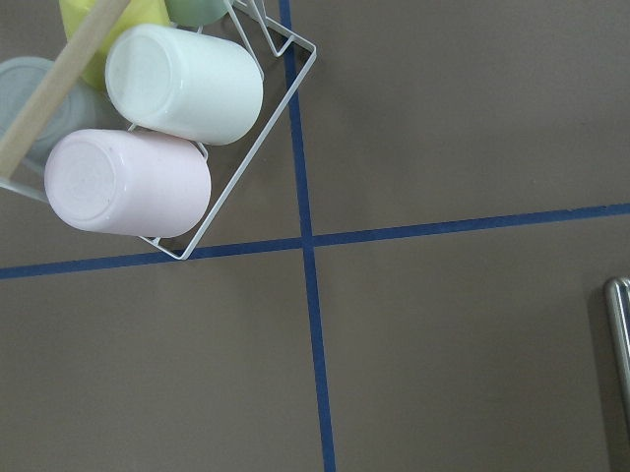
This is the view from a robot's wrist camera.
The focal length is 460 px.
Q: closest to cam between the surface at (491, 375) and the surface at (18, 162)?
A: the surface at (18, 162)
Q: How far does the camera sit from the surface at (154, 442)? Give it in millimetres. A rough figure will do.
A: 392 mm
Q: Which one is deeper in the image, the surface at (314, 219) or the surface at (107, 21)?
A: the surface at (314, 219)
Q: Give the depth of the surface at (322, 149) relative to the camera. Give it in millimetres. A rough figure will do.
A: 415 mm
